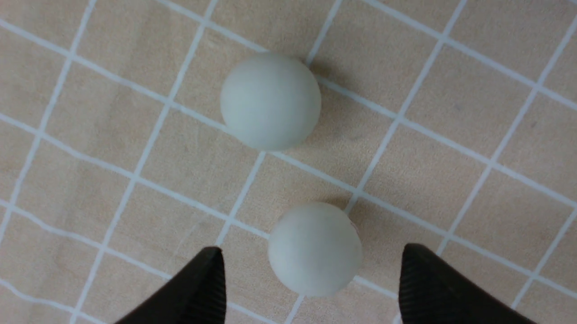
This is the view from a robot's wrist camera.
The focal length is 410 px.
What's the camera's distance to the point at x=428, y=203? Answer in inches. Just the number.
7.6
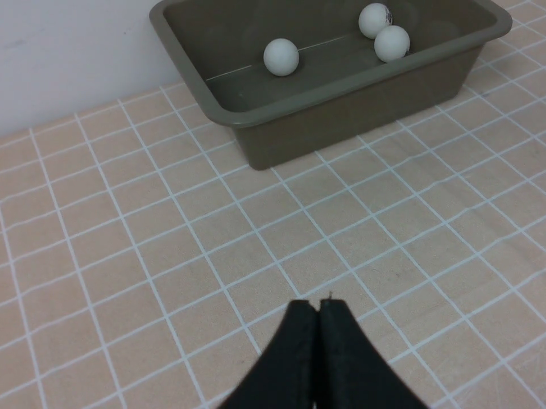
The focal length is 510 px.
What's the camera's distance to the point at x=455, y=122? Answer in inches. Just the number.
20.1
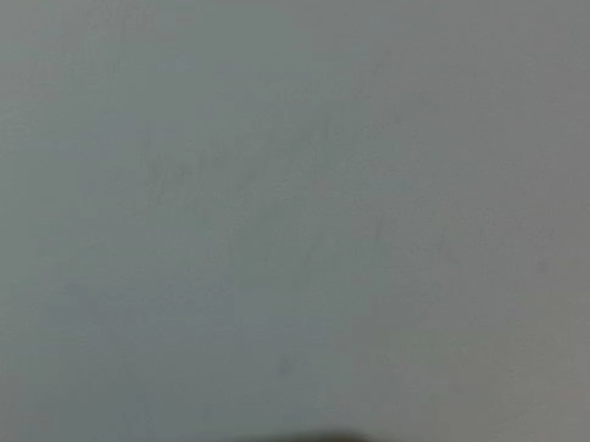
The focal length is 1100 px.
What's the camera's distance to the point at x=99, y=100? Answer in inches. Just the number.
23.4
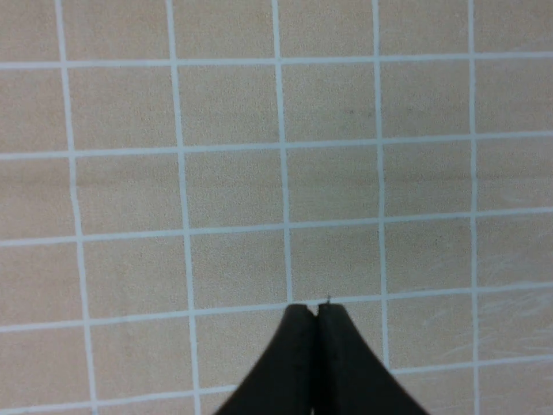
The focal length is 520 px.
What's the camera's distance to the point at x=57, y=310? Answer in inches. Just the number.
9.5
